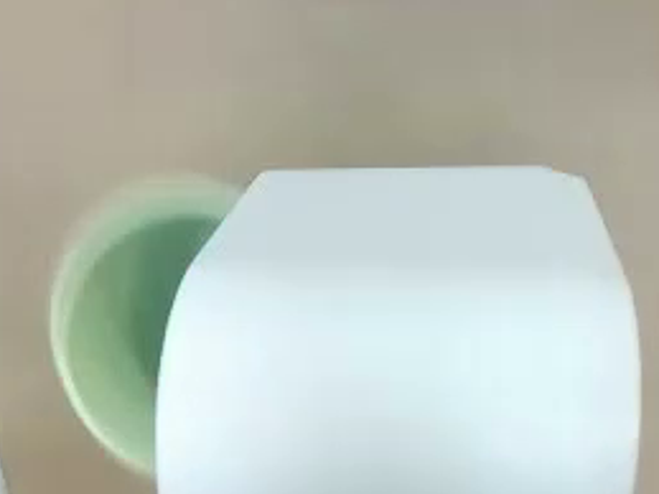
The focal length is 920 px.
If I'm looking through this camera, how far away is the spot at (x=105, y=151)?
Estimated at 43.4 centimeters.
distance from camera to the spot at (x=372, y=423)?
Somewhere near 8.4 centimeters.
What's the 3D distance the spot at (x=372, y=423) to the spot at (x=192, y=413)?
~1.7 centimeters
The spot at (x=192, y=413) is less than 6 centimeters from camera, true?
no
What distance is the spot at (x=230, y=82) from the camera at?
That's 42.7 centimeters.
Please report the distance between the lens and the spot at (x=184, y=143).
I'd estimate 43.1 centimeters.
